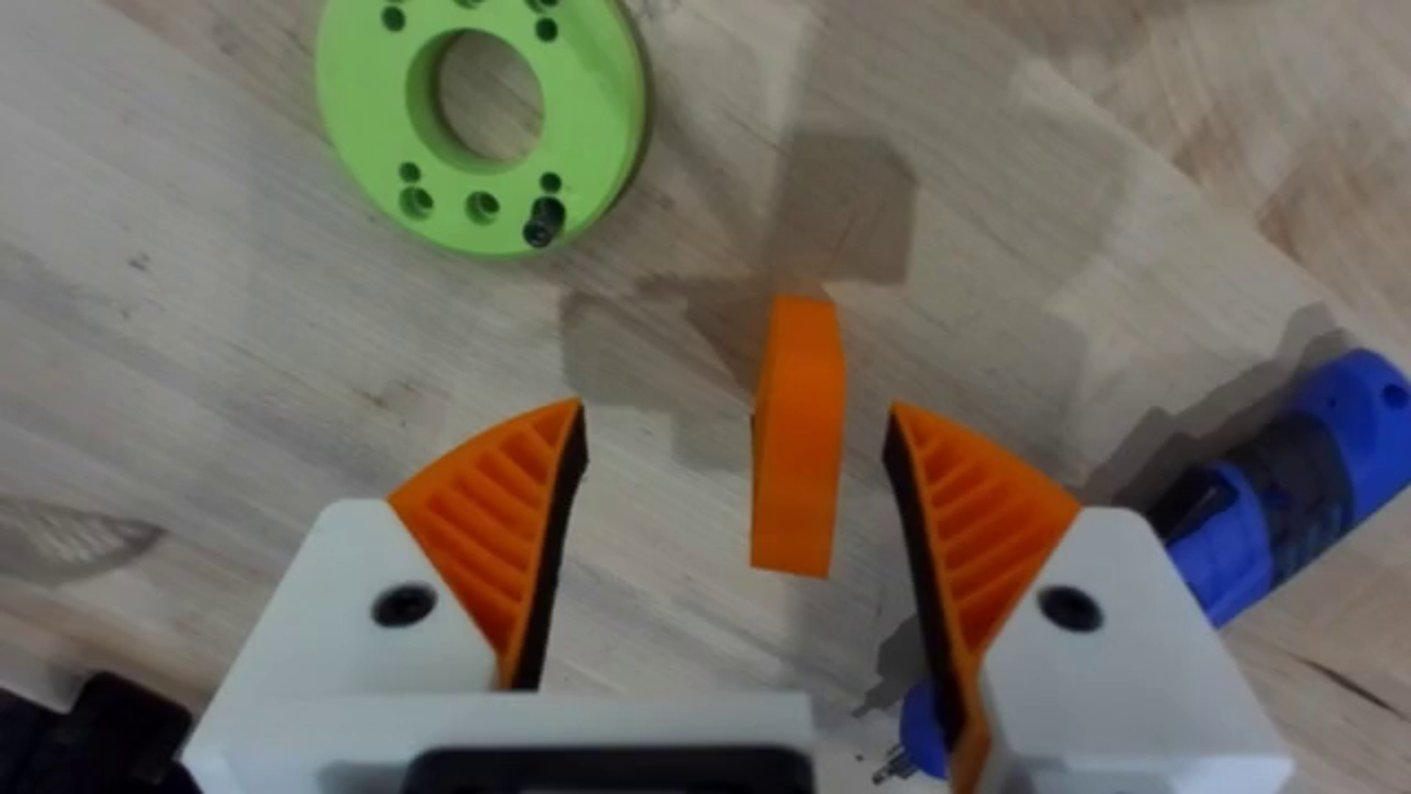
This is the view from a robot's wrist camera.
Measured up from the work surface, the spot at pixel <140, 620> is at 0.0 cm.
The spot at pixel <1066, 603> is 16.9 cm above the work surface.
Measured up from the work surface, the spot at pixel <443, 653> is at 18.2 cm.
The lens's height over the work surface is 24.7 cm.
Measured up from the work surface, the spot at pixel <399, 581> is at 17.1 cm.
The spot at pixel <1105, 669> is 18.1 cm above the work surface.
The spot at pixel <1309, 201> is 0.0 cm above the work surface.
